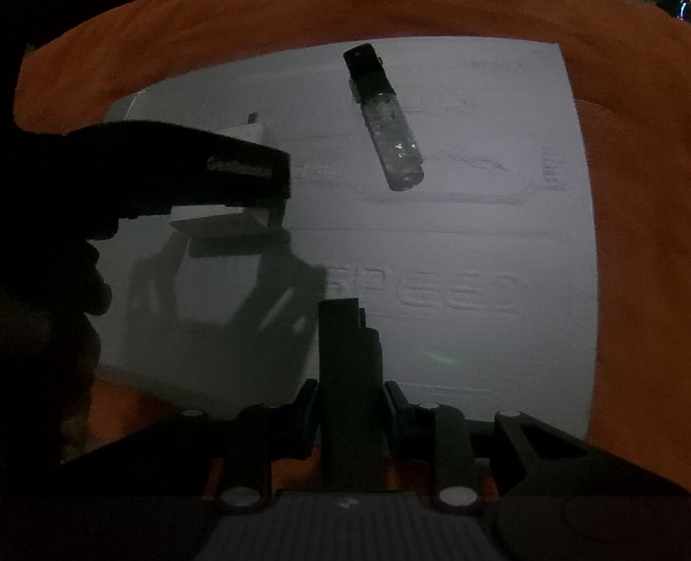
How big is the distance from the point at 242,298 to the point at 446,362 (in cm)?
12.0

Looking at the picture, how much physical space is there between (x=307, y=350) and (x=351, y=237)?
0.216 ft

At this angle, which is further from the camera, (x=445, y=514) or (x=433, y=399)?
(x=433, y=399)

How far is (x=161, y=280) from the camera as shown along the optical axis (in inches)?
9.02

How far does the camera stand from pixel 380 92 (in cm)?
20.1

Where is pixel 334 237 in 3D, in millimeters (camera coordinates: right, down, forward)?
(-6, -24, 205)

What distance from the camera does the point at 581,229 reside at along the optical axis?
16.6cm

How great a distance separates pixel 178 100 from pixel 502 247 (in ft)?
0.904

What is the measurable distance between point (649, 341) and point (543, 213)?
109 mm

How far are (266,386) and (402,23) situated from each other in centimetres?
28.0

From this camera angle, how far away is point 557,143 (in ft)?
0.581

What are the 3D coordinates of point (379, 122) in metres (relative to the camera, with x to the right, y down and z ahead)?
(0.020, -0.093, 0.204)

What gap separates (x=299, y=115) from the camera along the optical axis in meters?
0.229

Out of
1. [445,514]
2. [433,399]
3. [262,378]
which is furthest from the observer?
[262,378]

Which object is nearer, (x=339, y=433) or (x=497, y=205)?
(x=339, y=433)

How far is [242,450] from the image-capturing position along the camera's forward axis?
7.1 centimetres

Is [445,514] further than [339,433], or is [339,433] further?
[339,433]

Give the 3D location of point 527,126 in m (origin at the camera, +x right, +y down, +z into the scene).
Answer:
(0.105, -0.091, 0.184)

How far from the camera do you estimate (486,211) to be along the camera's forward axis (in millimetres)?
183

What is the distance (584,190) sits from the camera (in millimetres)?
169

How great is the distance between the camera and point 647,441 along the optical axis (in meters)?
0.156

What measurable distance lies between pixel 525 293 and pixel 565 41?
223 millimetres

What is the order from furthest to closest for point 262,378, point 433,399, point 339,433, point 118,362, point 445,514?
point 118,362
point 262,378
point 433,399
point 339,433
point 445,514
